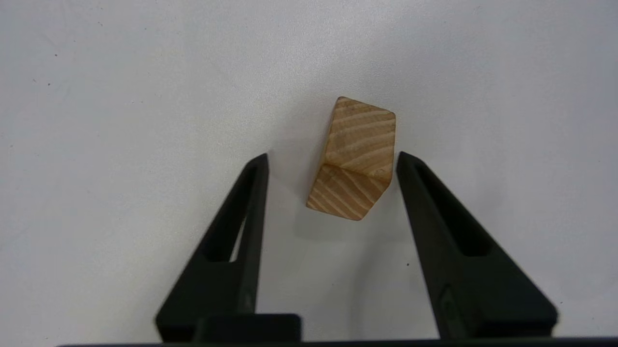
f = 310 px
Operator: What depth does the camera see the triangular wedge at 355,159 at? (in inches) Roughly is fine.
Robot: 4 in or so.
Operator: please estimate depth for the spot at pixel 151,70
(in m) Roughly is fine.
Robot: 0.12 m, roughly.
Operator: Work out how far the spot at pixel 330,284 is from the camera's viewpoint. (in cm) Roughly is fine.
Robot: Roughly 14 cm from the viewpoint.
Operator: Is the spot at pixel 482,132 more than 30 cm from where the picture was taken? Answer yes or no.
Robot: no
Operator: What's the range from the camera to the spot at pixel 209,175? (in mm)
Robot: The depth is 130 mm.
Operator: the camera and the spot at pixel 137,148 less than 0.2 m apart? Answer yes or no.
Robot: yes
